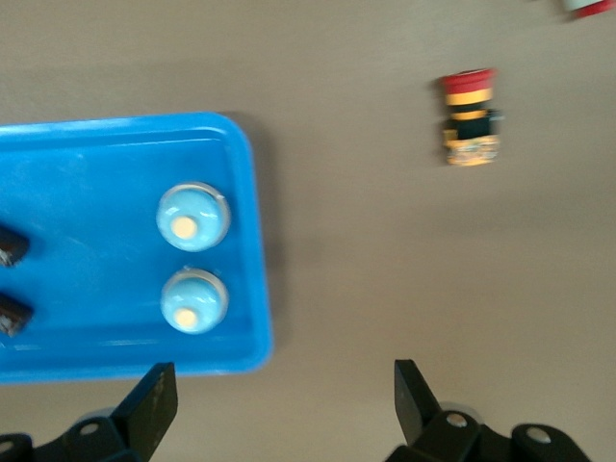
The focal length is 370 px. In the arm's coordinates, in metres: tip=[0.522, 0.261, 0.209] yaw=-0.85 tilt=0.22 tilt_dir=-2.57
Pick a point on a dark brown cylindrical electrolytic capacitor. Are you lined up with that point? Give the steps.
Dark brown cylindrical electrolytic capacitor: at (13, 244)
Where the gripper would land: (303, 220)
Offset right in the picture ≈ -0.278 m
Offset up in the picture ≈ -0.014 m
Picture right, in the arm's axes = (cos(yaw), sin(yaw)) = (cos(-0.85), sin(-0.85)) = (0.660, -0.751)
Picture up, in the arm's axes = (-sin(yaw), cos(yaw)) = (0.751, 0.660)
Move = offset right * picture right + offset up * picture up = -0.278 * (0.660, -0.751) + (-0.014) * (0.751, 0.660) = (-0.194, 0.200) m
New position = tip + move = (0.522, 0.261) + (-0.194, 0.200) = (0.328, 0.461) m
Distance to move = sqrt((-0.194)^2 + 0.200^2) = 0.279 m
Lined up (within 0.02 m)? 0.279 >= 0.02, so no
